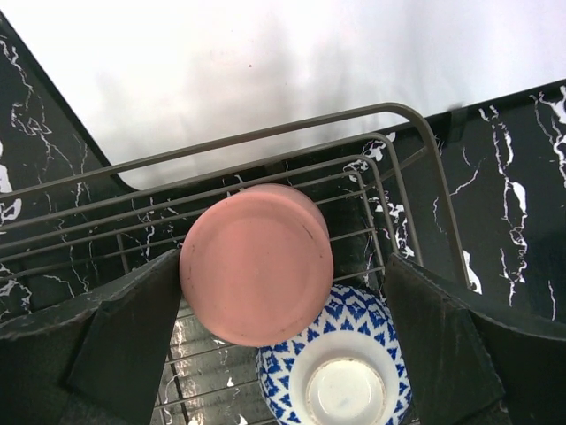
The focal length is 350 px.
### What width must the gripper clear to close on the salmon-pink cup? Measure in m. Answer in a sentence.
The width across the salmon-pink cup works out to 0.060 m.

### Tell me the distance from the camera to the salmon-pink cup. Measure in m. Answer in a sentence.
The salmon-pink cup lies at roughly 0.131 m from the camera.

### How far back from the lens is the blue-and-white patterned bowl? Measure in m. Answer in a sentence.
In camera coordinates, the blue-and-white patterned bowl has a depth of 0.206 m.

